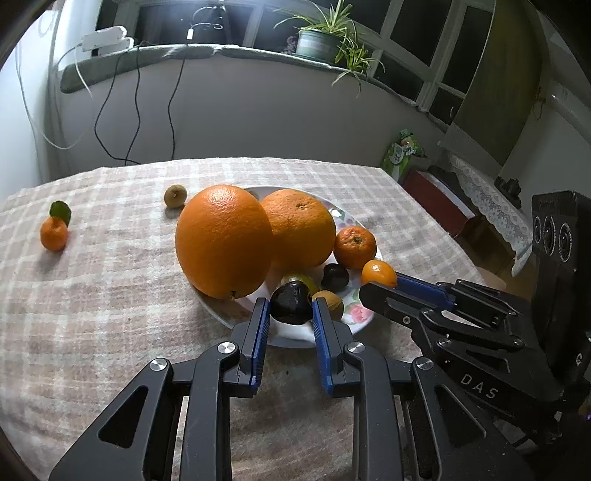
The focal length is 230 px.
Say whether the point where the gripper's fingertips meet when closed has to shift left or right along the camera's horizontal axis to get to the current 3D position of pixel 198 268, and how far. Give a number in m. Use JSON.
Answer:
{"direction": "left", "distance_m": 0.050}

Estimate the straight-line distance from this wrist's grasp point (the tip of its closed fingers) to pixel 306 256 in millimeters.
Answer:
53

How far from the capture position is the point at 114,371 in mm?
106

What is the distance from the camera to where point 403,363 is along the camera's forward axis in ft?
0.238

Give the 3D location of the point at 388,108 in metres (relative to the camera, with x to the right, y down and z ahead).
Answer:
(0.362, -0.515, 0.680)

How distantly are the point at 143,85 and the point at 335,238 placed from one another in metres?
0.554

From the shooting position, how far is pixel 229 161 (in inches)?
13.18

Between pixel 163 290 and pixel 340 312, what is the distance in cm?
14.1

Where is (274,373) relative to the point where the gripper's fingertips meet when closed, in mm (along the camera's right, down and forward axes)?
(-12, 54, 11)

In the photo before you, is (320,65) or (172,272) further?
(320,65)

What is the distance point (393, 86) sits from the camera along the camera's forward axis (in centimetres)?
136.7

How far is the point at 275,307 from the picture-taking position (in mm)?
122

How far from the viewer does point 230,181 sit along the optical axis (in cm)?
29.6

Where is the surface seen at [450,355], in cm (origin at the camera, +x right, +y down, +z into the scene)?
(6.6, 4.5, 7.0)

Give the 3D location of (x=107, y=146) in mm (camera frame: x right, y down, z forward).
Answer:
(-472, -256, 399)

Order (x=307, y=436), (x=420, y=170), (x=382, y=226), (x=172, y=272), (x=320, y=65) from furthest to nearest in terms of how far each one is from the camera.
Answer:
(x=420, y=170)
(x=320, y=65)
(x=382, y=226)
(x=172, y=272)
(x=307, y=436)

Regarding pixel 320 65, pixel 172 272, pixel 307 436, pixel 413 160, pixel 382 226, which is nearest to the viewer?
pixel 307 436

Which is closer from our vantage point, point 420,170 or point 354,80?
point 354,80

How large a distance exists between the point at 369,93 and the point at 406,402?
824mm

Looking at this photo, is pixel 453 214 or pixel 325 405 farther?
pixel 453 214

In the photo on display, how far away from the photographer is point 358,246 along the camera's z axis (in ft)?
0.608

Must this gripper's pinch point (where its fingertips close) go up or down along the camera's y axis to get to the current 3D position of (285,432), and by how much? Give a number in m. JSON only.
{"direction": "down", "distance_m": 0.088}

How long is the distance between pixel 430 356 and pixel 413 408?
0.037 m

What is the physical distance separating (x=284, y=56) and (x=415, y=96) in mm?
1763

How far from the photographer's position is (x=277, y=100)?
54.2cm

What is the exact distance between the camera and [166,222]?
217 millimetres

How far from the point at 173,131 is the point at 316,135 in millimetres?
439
